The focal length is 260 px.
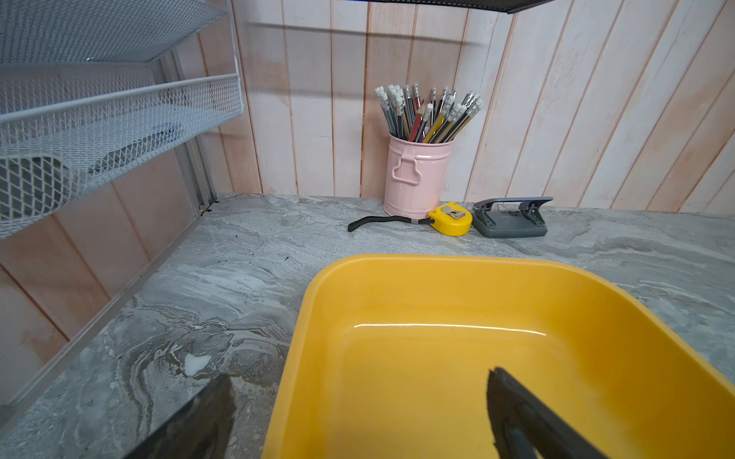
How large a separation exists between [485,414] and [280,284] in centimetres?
21.8

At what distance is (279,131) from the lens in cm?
42.5

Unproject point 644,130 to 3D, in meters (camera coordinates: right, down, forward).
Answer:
(0.459, -0.160, 0.417)

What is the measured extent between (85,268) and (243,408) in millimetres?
252

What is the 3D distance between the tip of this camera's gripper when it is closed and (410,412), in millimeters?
116

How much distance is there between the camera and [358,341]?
0.224 meters

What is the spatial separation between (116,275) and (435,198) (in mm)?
423

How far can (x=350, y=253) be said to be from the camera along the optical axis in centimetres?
33.3

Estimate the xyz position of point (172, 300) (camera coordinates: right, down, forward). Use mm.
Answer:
(-193, 63, 263)

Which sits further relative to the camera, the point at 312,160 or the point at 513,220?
the point at 312,160

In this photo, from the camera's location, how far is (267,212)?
0.406m

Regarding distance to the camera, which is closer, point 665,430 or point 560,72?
point 665,430

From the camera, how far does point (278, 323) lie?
0.246 meters

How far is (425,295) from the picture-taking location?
0.231 m

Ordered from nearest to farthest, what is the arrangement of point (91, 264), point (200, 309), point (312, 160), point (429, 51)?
point (200, 309)
point (91, 264)
point (429, 51)
point (312, 160)

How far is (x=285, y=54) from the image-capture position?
0.375m

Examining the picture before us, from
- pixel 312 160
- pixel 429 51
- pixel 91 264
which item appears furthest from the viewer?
pixel 312 160

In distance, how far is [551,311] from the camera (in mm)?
226

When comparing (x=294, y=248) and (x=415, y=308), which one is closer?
(x=415, y=308)

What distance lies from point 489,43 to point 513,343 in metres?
0.376

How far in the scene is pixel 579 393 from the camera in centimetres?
20.2

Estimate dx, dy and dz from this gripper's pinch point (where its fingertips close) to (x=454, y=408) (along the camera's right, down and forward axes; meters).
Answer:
(0.068, 0.068, 0.092)

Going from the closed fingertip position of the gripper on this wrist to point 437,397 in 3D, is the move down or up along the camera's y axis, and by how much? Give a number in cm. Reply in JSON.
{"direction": "down", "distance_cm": 6.3}

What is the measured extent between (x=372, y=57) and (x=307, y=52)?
96 mm

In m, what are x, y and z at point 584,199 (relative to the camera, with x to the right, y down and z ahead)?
(0.415, -0.062, 0.476)

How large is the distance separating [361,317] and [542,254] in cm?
27.1

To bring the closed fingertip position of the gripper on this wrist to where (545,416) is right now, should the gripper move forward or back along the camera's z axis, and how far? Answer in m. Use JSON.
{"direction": "back", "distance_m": 0.027}
